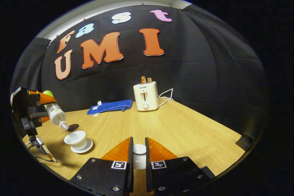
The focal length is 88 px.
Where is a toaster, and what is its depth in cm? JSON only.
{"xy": [146, 93], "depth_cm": 48.7}
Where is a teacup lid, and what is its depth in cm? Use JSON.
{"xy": [139, 156], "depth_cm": 9.9}
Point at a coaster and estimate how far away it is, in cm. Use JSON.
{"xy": [73, 127], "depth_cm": 40.7}
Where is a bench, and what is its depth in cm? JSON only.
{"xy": [180, 130], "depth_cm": 26.6}
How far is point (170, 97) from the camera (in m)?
0.766
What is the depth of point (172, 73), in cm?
71.7
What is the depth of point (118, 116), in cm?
50.9
